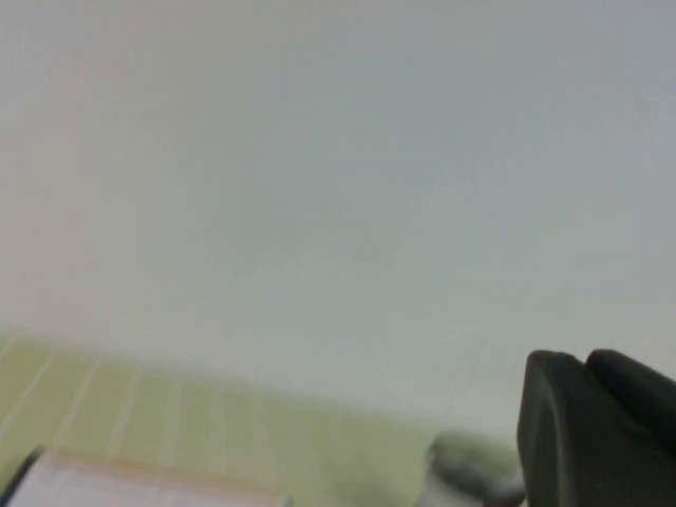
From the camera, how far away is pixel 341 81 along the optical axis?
26.70 inches

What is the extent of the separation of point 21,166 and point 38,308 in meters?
0.165

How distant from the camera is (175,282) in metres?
0.738

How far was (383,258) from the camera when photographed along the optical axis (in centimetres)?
76.3

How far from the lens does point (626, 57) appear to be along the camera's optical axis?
71.9cm

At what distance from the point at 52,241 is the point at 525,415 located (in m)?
0.679

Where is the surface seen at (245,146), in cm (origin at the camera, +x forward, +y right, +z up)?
(68.6, -9.2, 12.4)

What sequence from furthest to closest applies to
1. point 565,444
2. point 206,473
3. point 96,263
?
1. point 96,263
2. point 206,473
3. point 565,444

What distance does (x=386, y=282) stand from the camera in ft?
2.546

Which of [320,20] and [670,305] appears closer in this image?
[320,20]

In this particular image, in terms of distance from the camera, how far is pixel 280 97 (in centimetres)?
67.5

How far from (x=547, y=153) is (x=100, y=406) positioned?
56.4 centimetres

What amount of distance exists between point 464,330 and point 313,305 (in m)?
0.199

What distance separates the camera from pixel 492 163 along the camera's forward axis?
0.737 m

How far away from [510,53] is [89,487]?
584mm

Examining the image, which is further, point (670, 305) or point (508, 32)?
point (670, 305)

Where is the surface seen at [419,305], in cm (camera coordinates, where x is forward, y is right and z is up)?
(79.5, 11.0, -5.4)

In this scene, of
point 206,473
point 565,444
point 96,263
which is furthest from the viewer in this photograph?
point 96,263

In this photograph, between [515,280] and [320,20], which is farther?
[515,280]

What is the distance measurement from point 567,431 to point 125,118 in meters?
0.647

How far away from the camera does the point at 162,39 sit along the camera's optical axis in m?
0.644

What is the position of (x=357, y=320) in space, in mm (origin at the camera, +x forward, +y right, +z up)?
(790, 32, -72)

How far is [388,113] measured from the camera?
0.696m
